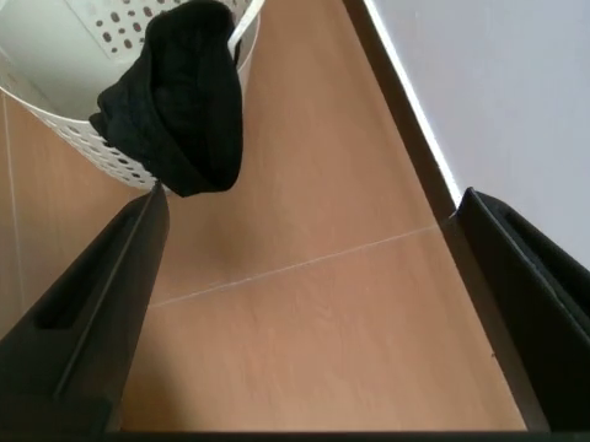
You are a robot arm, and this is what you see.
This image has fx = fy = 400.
Q1. How far does point (92, 90) lie from the point of view of this shot? A rough figure will do. Tell me briefly.
A1. 83 cm.

Q2. Which is closer to the camera if you compare point (246, 379) and point (101, 184)? Tell me briefly.
A2. Point (246, 379) sits closer.

Q3. At what distance from the camera does point (41, 219) appear? A rough figure will do. Tell me briefly.
A3. Its depth is about 79 cm.

Q4. Say which is more distant from the camera: point (580, 224) or point (459, 289). Tell me briefly.
A4. Point (459, 289), by depth.

Q5. Please report the distance between the lens and point (224, 285). A rough figure will do. Tell me briefly.
A5. Point (224, 285) sits about 78 cm away.

Q6. Based on this photo, what's the distance between point (580, 224) and point (101, 184)? A rough figure will do. Tell me briefly.
A6. They're about 85 cm apart.

Q7. I'd like to know the distance between point (41, 219) and point (92, 90). A rough figure will do. Tell me briefly.
A7. About 29 cm apart.

